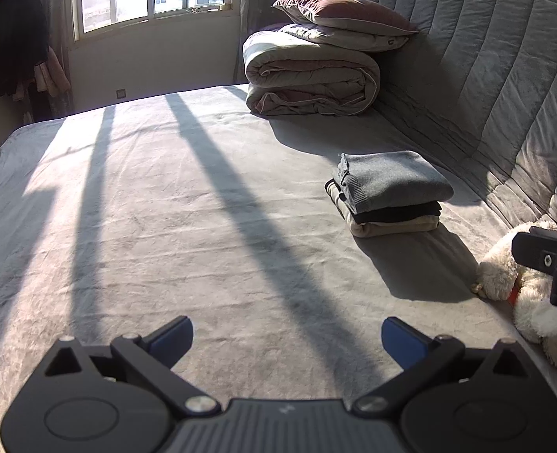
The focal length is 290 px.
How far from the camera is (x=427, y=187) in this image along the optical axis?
0.468 meters

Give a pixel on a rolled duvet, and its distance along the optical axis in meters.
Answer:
(310, 79), 0.964 meters

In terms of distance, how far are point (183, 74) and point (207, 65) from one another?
8.48 inches

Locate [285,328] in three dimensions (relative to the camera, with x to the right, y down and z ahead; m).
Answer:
(0.009, 0.131, 0.362)

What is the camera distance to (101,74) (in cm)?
194.6

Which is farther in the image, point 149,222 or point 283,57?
point 283,57

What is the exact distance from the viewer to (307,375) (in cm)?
31.0

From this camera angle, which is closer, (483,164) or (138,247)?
(138,247)

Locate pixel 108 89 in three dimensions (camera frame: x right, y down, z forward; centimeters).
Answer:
(-147.2, -121.8, 203.8)

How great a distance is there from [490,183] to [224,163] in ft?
2.249

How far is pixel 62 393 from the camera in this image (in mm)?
51

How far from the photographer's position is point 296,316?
1.241 ft

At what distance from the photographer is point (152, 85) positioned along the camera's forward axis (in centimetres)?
215.2

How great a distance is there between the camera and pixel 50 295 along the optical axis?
14.77 inches

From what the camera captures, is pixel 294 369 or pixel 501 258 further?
pixel 501 258

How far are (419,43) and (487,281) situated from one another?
932mm

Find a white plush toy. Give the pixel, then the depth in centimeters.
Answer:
[534,299], 33.6 centimeters

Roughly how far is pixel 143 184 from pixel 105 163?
0.229 m

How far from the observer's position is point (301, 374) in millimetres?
311
